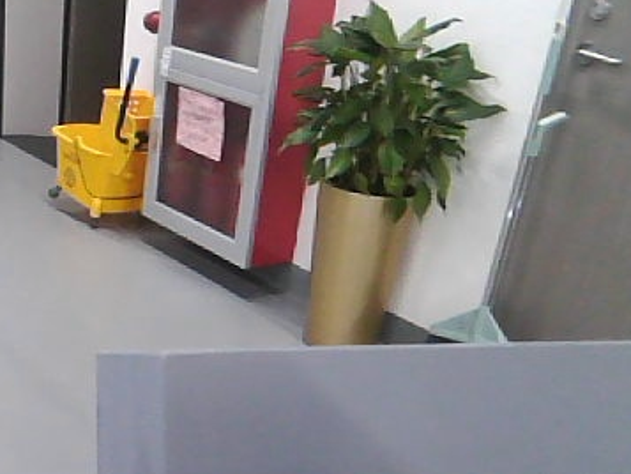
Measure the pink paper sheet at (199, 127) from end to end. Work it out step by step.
Physical size: about 20.9 cm
Opposite edges: (198, 153), (202, 95)
Apparent size = sqrt((202 - 198)^2 + (153 - 95)^2) = 58 px
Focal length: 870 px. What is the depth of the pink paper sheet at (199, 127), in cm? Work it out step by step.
Distance from the camera = focal length * physical size / apparent size = 870 * 20.9 / 58 = 313.5 cm
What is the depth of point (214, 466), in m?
0.12
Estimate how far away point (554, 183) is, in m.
2.44
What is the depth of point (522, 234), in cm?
253.7
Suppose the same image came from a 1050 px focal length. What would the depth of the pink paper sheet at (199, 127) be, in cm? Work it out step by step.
Distance from the camera = focal length * physical size / apparent size = 1050 * 20.9 / 58 = 378.4 cm
